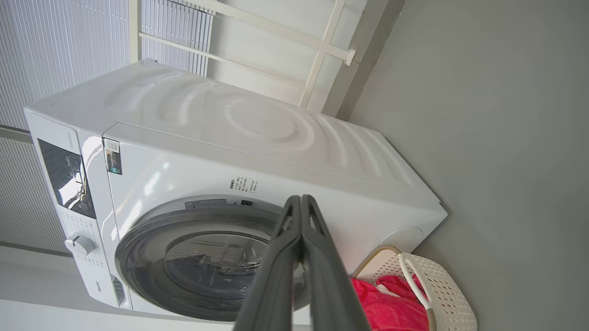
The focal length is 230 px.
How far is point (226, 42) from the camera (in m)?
1.10
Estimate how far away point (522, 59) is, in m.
0.42
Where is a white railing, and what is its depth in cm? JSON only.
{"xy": [326, 48], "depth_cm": 107.6}
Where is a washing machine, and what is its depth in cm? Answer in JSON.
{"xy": [178, 156], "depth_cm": 37.4}
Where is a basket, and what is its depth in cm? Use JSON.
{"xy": [451, 316], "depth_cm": 37.7}
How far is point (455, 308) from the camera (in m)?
0.39
